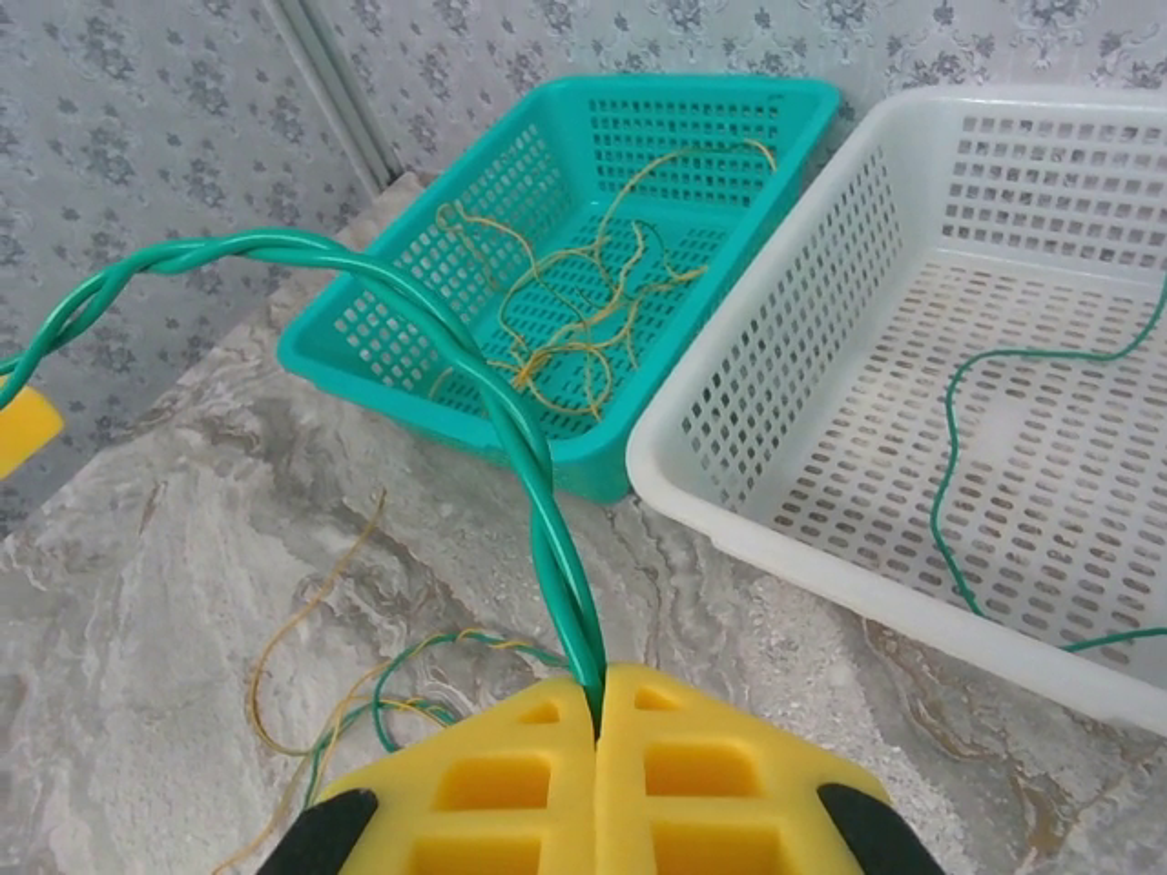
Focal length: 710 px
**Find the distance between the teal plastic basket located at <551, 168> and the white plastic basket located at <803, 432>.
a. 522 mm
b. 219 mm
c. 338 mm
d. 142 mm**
c

